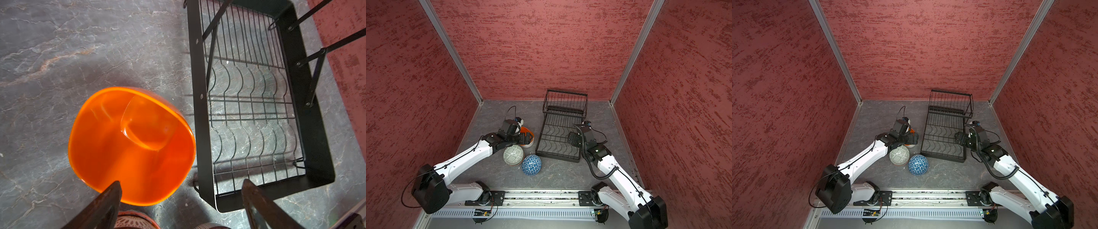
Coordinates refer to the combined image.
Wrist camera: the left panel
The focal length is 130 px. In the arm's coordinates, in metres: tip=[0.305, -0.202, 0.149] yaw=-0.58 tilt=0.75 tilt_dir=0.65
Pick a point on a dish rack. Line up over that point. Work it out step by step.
Dish rack: pixel (199, 119)
Where the gripper would land: (156, 163)
Gap right in the picture ≈ 0.063 m
Gap up in the picture ≈ 0.070 m
Picture right, in the arm's axes = (cos(yaw), sin(yaw)) = (cos(-0.58), sin(-0.58)) = (0.836, -0.548)
Picture up, in the arm's axes = (-sin(yaw), cos(yaw)) = (0.548, 0.836)
Move = gap right × picture right + gap up × picture up = 0.063 × (0.836, -0.548) + 0.070 × (0.548, 0.836) = (0.091, 0.024) m
Goal = tip + move = (0.305, -0.202) + (0.091, 0.024) = (0.396, -0.178) m
Distance to move = √(0.091² + 0.024²) = 0.094 m
Lined up before moving (within 0.02 m)? 0.094 ≥ 0.02, so no
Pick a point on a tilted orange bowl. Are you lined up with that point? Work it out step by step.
Tilted orange bowl: pixel (130, 146)
Where the gripper would land: (156, 163)
Gap right in the picture ≈ -0.042 m
Gap up in the picture ≈ 0.029 m
Picture right, in the arm's axes = (cos(yaw), sin(yaw)) = (cos(-0.58), sin(-0.58)) = (0.836, -0.548)
Picture up, in the arm's axes = (-sin(yaw), cos(yaw)) = (0.548, 0.836)
Move = gap right × picture right + gap up × picture up = -0.042 × (0.836, -0.548) + 0.029 × (0.548, 0.836) = (-0.019, 0.047) m
Goal = tip + move = (0.305, -0.202) + (-0.019, 0.047) = (0.286, -0.155) m
Distance to move = √((-0.019)² + 0.047²) = 0.051 m
Lined up (within 0.02 m)? 0.051 ≥ 0.02, so no
